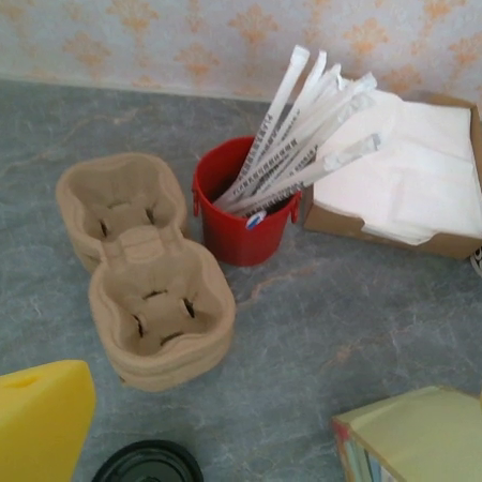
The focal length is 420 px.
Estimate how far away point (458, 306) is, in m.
0.49
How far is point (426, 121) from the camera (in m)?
0.56
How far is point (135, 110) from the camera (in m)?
0.55
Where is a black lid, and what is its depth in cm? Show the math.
Location: (145, 461)
Endpoints: (107, 461), (195, 461)
Size in the image = 195 - 107 = 88 px
Real size ≈ 6.9 cm
Depth = focal length · real size / size in the image = 420 · 6.9 / 88 = 32.9 cm
